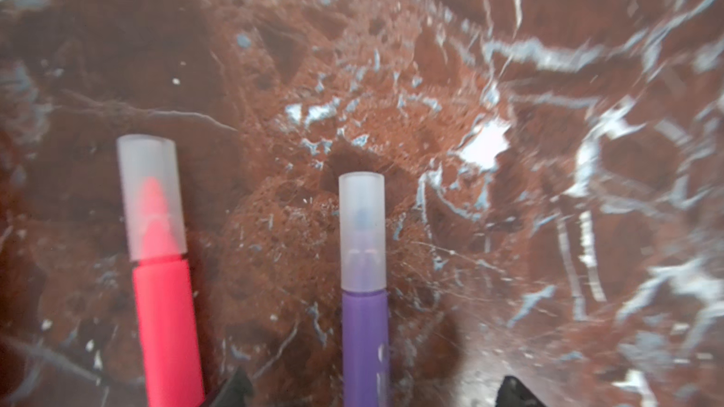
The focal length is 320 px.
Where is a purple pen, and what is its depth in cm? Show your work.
Pixel: (361, 187)
Edges: (342, 335), (388, 334)
Size in the image = √((388 − 342)² + (335 − 334)²) = 46 px
Actual size ≈ 1.5 cm
Distance from the camera = focal length × actual size / size in the image = 320 × 1.5 / 46 = 10.4 cm
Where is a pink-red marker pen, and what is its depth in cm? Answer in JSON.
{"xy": [149, 173], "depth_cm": 9.9}
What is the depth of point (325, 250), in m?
0.112
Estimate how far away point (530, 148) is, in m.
0.119
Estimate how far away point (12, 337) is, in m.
0.103
